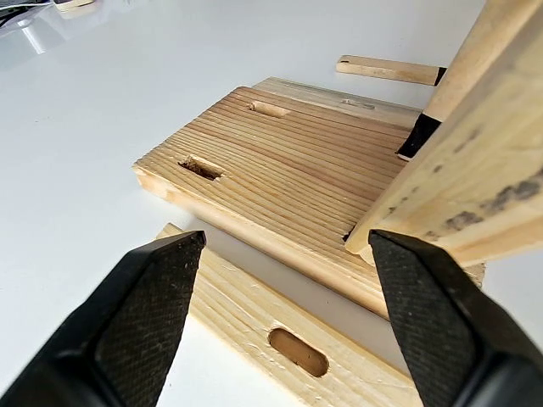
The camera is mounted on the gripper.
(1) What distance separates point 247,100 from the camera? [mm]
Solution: 252
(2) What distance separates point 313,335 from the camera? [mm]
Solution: 125
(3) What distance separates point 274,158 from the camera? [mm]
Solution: 195
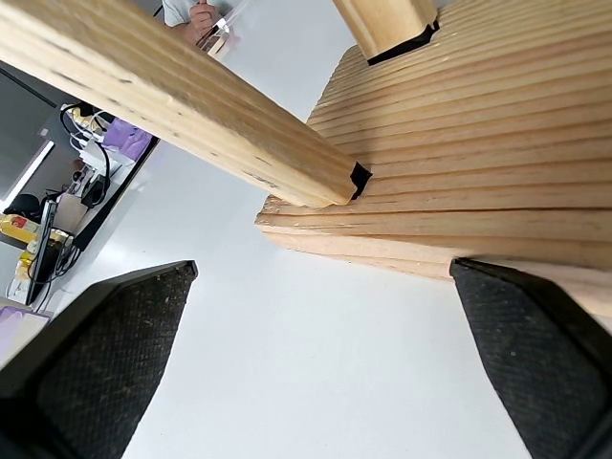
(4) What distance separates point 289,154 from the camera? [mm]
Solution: 107
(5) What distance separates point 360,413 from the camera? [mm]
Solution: 108
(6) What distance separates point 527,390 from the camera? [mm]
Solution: 64
